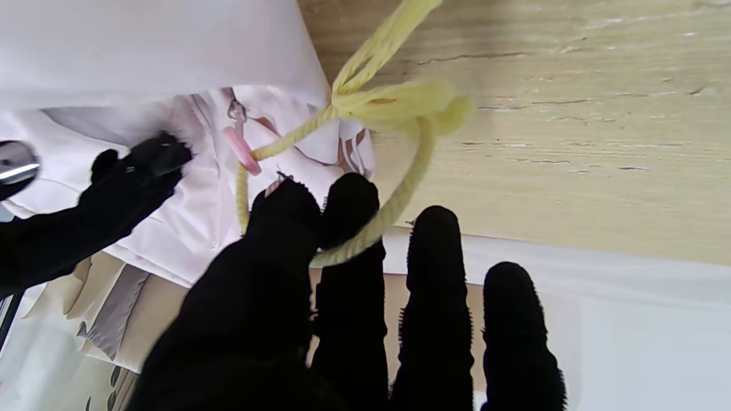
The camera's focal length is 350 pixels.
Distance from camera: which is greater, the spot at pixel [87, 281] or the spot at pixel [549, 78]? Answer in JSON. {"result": "spot at pixel [87, 281]"}
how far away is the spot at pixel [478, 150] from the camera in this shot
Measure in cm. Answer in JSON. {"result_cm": 23.1}
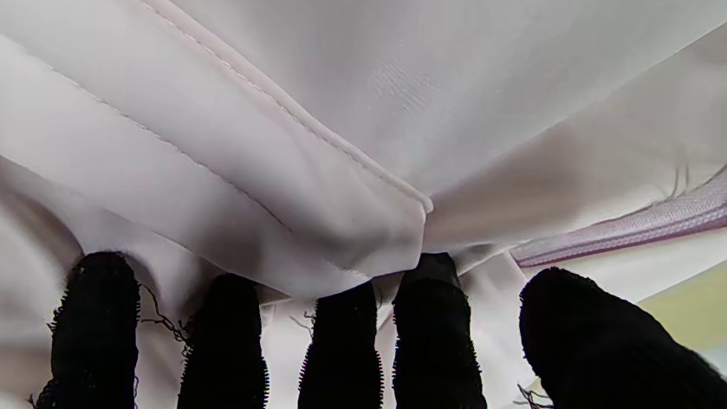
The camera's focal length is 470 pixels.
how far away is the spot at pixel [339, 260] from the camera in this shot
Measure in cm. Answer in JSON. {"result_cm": 11.5}
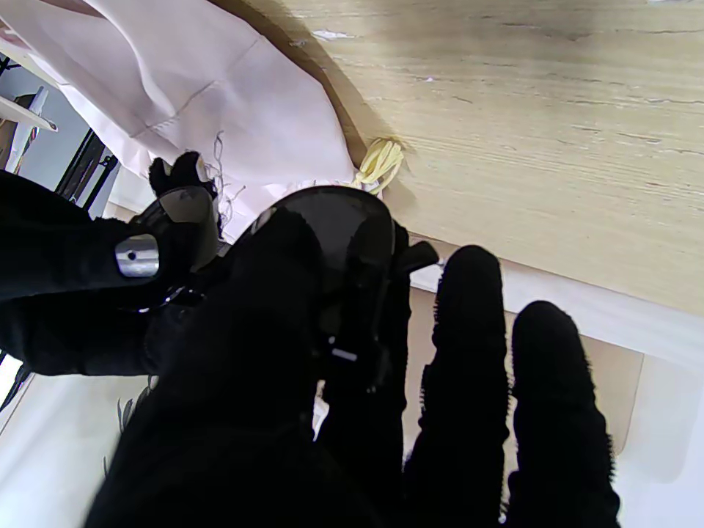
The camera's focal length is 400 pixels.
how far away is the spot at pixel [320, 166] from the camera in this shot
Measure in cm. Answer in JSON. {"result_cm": 33.7}
